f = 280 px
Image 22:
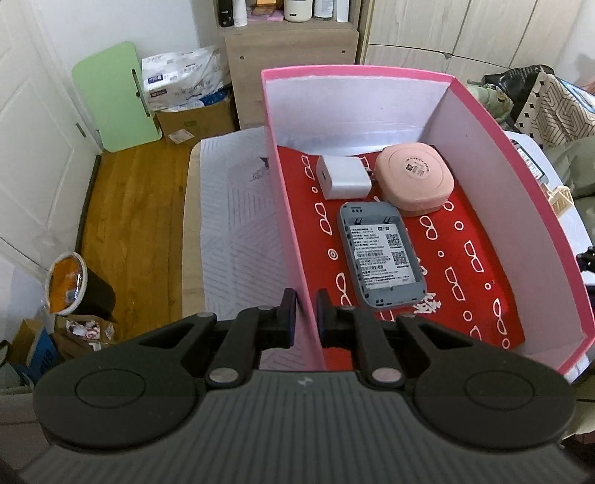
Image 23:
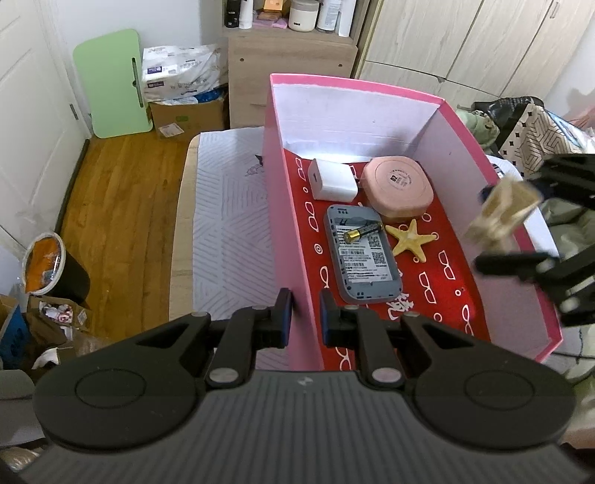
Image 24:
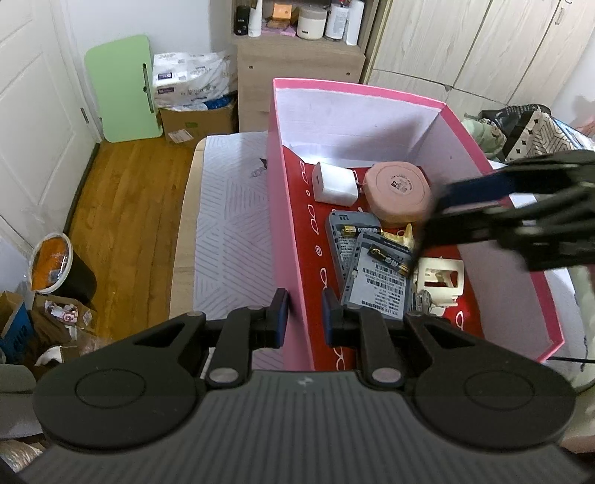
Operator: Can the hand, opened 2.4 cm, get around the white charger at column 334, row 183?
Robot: Nope.
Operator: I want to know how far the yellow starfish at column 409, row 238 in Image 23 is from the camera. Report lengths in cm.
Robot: About 26.8 cm.
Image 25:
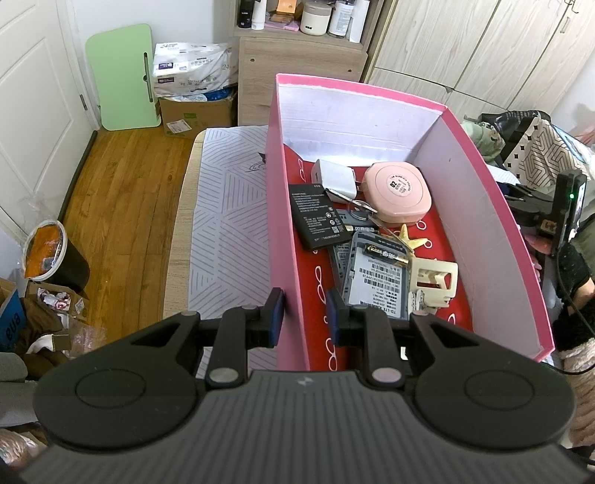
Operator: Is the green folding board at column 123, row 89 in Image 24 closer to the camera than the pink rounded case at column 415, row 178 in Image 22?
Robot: Nope.
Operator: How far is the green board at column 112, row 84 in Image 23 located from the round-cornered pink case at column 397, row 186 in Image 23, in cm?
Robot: About 143.3 cm.
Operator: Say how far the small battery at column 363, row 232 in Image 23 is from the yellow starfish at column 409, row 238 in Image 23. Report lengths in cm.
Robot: About 5.3 cm.
